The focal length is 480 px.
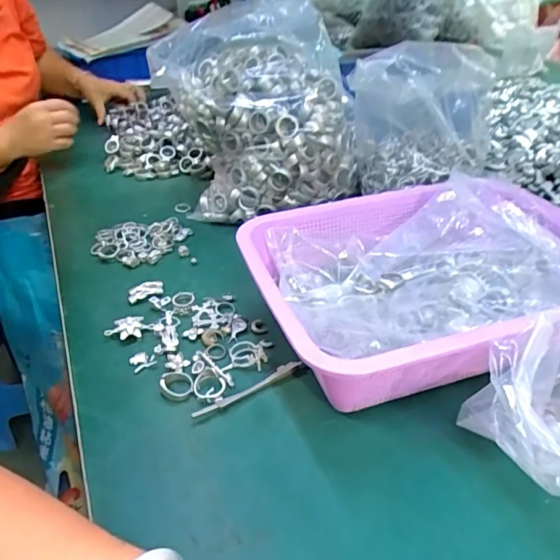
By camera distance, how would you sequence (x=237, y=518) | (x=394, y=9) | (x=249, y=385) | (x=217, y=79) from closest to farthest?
1. (x=237, y=518)
2. (x=249, y=385)
3. (x=217, y=79)
4. (x=394, y=9)

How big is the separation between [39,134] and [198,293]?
463 millimetres

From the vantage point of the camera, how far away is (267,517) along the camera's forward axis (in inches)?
11.95

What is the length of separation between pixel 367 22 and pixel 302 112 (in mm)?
1004

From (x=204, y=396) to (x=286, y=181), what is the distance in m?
0.294

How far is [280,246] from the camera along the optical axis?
1.535 feet

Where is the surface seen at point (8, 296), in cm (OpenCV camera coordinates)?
(-48.5, 3.0, 83.4)

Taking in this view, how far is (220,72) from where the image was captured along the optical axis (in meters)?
0.588

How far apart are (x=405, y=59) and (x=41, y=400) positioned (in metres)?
0.898

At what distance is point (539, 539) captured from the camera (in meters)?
0.294

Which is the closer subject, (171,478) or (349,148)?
(171,478)

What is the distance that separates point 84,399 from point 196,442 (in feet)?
0.346

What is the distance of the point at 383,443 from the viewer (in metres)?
0.350

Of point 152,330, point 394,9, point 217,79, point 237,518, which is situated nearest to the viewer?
point 237,518

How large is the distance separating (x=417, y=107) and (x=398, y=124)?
1.20 inches

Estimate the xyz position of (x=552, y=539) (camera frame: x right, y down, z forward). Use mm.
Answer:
(164, 157, 295)

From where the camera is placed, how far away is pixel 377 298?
433 mm

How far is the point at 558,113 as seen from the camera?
855 millimetres

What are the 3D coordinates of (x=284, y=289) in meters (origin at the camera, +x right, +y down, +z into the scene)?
(0.004, 0.009, 0.420)

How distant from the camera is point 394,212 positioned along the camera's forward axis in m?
0.506

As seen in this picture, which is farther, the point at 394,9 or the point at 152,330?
the point at 394,9

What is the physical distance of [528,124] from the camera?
829 mm

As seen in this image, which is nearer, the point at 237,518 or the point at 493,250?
the point at 237,518
